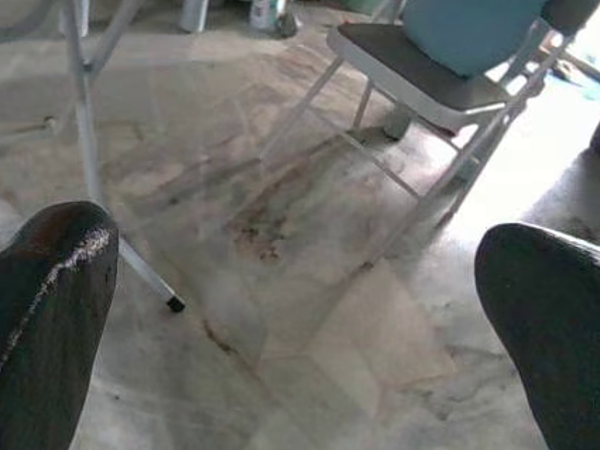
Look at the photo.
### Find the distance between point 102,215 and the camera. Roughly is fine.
0.10 m

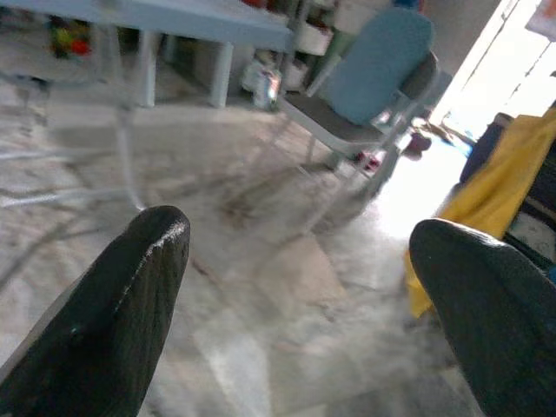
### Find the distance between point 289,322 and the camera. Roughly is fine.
1.03 m

